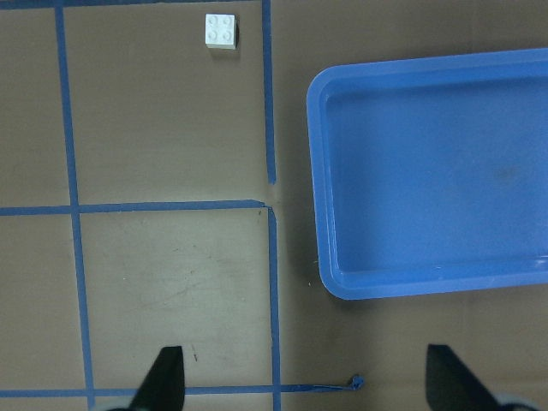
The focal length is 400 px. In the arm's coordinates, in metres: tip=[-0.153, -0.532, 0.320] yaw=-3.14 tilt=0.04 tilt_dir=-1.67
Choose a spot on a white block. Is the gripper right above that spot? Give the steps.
White block: at (219, 25)
Where the gripper would land: (287, 234)
Gap right in the picture ~ -0.072 m
Gap up in the picture ~ 0.243 m
Picture right, in the arm's axes = (cos(yaw), sin(yaw)) = (cos(-3.14), sin(-3.14)) = (-1.000, -0.002)
Picture up, in the arm's axes = (-sin(yaw), cos(yaw)) = (0.002, -1.000)
Move = gap right * picture right + gap up * picture up = -0.072 * (-1.000, -0.002) + 0.243 * (0.002, -1.000) = (0.072, -0.243) m
Goal = tip + move = (-0.153, -0.532) + (0.072, -0.243) = (-0.081, -0.775) m
Distance to move = sqrt(0.072**2 + (-0.243)**2) = 0.253 m
Lined up (within 0.02 m)? 0.253 >= 0.02, so no
